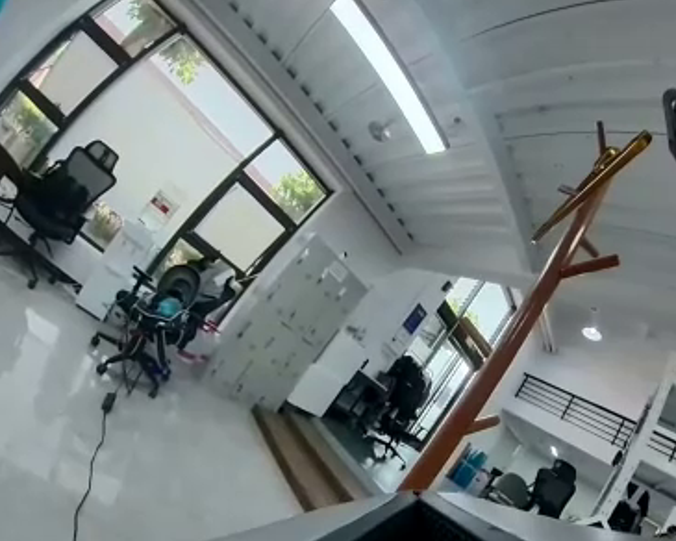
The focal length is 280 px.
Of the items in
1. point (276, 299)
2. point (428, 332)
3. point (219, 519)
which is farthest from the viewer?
point (428, 332)

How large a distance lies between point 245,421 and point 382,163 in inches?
120.75

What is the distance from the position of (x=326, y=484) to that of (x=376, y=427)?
2.125m

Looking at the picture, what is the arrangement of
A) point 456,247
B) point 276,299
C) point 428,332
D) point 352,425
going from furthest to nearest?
1. point 428,332
2. point 352,425
3. point 456,247
4. point 276,299

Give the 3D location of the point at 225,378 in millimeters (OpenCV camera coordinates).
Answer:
(-1169, 1012, 2679)

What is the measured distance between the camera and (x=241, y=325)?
2.750 metres

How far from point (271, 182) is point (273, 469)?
3.117 metres

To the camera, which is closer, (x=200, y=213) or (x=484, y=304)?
(x=200, y=213)

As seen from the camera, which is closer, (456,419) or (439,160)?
(456,419)

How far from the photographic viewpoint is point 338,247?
3718 millimetres

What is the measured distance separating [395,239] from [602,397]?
6.059 metres

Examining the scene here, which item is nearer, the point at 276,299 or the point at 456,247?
the point at 276,299

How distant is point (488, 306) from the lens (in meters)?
5.660

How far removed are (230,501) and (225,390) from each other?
1.504 meters

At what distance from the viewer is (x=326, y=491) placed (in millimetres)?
1755

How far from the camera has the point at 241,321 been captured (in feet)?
9.073

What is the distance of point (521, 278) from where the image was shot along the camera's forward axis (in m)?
2.406

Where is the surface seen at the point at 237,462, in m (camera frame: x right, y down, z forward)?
(-0.790, 1.290, 1.707)

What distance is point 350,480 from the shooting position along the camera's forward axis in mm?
1976

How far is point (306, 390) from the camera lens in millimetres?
3067

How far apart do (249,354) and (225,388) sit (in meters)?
0.420

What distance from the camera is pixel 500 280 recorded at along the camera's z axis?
267.1 centimetres

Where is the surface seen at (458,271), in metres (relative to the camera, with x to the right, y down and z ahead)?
(1.414, -0.037, 3.185)
